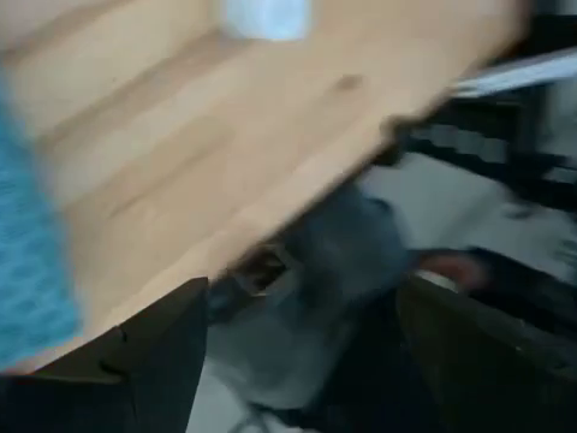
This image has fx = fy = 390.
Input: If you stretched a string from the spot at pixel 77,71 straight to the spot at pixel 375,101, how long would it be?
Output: 26.4 cm.
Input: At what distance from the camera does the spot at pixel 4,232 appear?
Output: 19.1 cm.
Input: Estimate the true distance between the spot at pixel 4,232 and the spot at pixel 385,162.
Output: 35.0 cm.
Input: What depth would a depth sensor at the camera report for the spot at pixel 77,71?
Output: 22.3 cm.
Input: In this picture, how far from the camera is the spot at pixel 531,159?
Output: 59.9 cm.
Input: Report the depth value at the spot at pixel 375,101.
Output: 38.3 cm.
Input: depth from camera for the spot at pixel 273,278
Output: 34.1 cm.
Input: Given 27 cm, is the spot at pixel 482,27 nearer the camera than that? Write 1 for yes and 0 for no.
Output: 0
